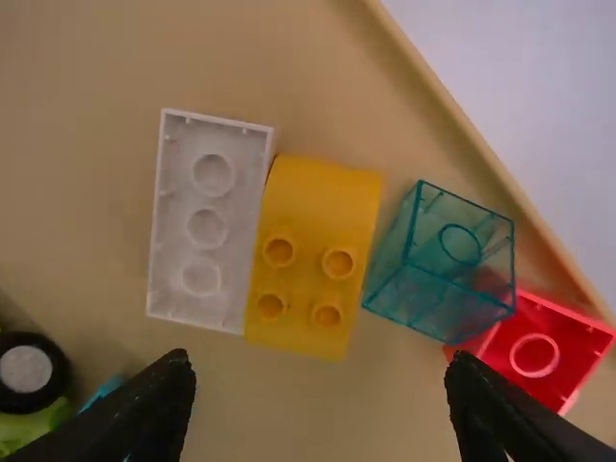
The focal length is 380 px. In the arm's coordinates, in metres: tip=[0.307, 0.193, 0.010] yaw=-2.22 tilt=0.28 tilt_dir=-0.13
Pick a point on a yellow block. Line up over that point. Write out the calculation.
Yellow block: pixel (311, 259)
Going straight down, the gripper lands at: (325, 343)
Gap right in the picture: about -0.004 m
Gap up in the picture: about 0.026 m
Picture right, in the arm's axes = (cos(yaw), sin(yaw)) = (cos(-2.22), sin(-2.22)) = (-0.605, -0.797)
Picture up, in the arm's axes = (-sin(yaw), cos(yaw)) = (0.797, -0.605)
Move = gap right * picture right + gap up * picture up = -0.004 * (-0.605, -0.797) + 0.026 * (0.797, -0.605) = (0.023, -0.013) m
Goal = tip + move = (0.307, 0.193) + (0.023, -0.013) = (0.330, 0.180) m
Distance to move = sqrt(0.023^2 + (-0.013)^2) = 0.026 m
Lined up before the move (within 0.02 m)? 0.026 >= 0.02, so no
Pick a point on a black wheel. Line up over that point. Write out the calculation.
Black wheel: pixel (28, 373)
Going straight down, the gripper lands at: (325, 343)
Gap right in the picture: about -0.101 m
Gap up in the picture: about -0.018 m
Picture right, in the arm's axes = (cos(yaw), sin(yaw)) = (cos(-2.22), sin(-2.22)) = (-0.605, -0.797)
Picture up, in the arm's axes = (-sin(yaw), cos(yaw)) = (0.797, -0.605)
Move = gap right * picture right + gap up * picture up = -0.101 * (-0.605, -0.797) + (-0.018) * (0.797, -0.605) = (0.047, 0.091) m
Goal = tip + move = (0.307, 0.193) + (0.047, 0.091) = (0.354, 0.284) m
Distance to move = sqrt(0.047^2 + 0.091^2) = 0.102 m
Lined up before the move (within 0.02 m)? 0.102 >= 0.02, so no
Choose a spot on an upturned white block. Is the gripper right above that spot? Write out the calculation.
Upturned white block: pixel (208, 221)
Going straight down, the gripper lands at: (325, 343)
Gap right in the picture: about -0.035 m
Gap up in the picture: about 0.035 m
Picture right, in the arm's axes = (cos(yaw), sin(yaw)) = (cos(-2.22), sin(-2.22)) = (-0.605, -0.797)
Picture up, in the arm's axes = (-sin(yaw), cos(yaw)) = (0.797, -0.605)
Move = gap right * picture right + gap up * picture up = -0.035 * (-0.605, -0.797) + 0.035 * (0.797, -0.605) = (0.049, 0.007) m
Goal = tip + move = (0.307, 0.193) + (0.049, 0.007) = (0.356, 0.200) m
Distance to move = sqrt(0.049^2 + 0.007^2) = 0.049 m
Lined up (within 0.02 m)? 0.049 >= 0.02, so no
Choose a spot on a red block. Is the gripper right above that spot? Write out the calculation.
Red block: pixel (541, 351)
Going straight down, the gripper lands at: (325, 343)
Gap right in the picture: about 0.061 m
Gap up in the picture: about -0.001 m
Picture right, in the arm's axes = (cos(yaw), sin(yaw)) = (cos(-2.22), sin(-2.22)) = (-0.605, -0.797)
Picture up, in the arm's axes = (-sin(yaw), cos(yaw)) = (0.797, -0.605)
Move = gap right * picture right + gap up * picture up = 0.061 * (-0.605, -0.797) + (-0.001) * (0.797, -0.605) = (-0.038, -0.048) m
Goal = tip + move = (0.307, 0.193) + (-0.038, -0.048) = (0.269, 0.145) m
Distance to move = sqrt((-0.038)^2 + (-0.048)^2) = 0.061 m
Lined up (within 0.02 m)? 0.061 >= 0.02, so no
